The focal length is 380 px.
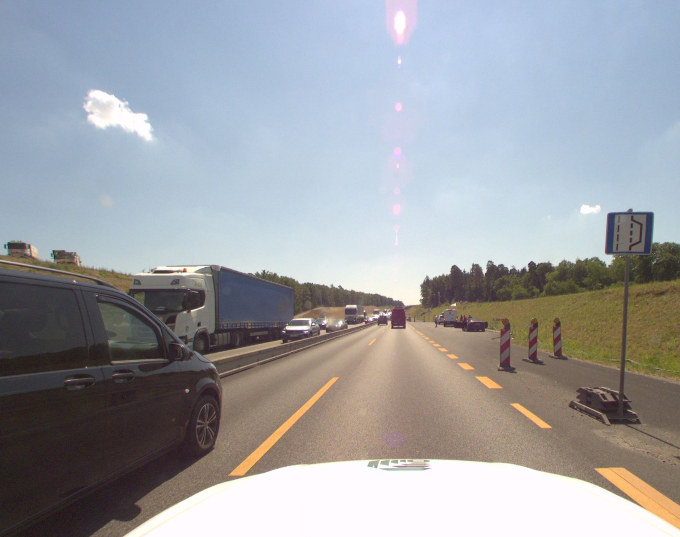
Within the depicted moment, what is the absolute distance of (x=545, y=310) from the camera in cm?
3179

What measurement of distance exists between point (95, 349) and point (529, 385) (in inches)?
302

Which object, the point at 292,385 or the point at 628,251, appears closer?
the point at 628,251

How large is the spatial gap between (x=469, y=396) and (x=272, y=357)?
898 cm

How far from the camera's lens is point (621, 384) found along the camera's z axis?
24.3 feet

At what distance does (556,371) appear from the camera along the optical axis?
947 centimetres

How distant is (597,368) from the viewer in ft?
32.2

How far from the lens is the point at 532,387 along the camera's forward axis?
7.42m

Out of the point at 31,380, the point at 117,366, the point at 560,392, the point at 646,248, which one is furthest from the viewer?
the point at 560,392

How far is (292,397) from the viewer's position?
7.47 meters

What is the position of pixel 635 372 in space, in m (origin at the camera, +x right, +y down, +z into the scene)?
(8.03, 2.75, 9.10)

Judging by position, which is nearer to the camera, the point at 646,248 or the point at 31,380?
the point at 31,380

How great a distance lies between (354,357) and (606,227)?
423 inches

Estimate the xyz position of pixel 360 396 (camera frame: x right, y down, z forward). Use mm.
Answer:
(405, 2455, 7175)

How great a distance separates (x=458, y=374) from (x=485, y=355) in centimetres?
530

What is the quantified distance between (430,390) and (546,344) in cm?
1382

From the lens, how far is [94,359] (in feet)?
10.4

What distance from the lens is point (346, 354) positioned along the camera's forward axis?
16.0 metres

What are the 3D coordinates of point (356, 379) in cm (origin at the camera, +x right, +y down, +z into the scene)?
(43, 276, 946)

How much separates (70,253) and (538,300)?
81.7m

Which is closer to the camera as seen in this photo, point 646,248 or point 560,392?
point 646,248

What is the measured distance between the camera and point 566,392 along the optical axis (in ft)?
22.3

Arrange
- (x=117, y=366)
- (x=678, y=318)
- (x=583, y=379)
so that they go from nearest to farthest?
(x=117, y=366) → (x=583, y=379) → (x=678, y=318)
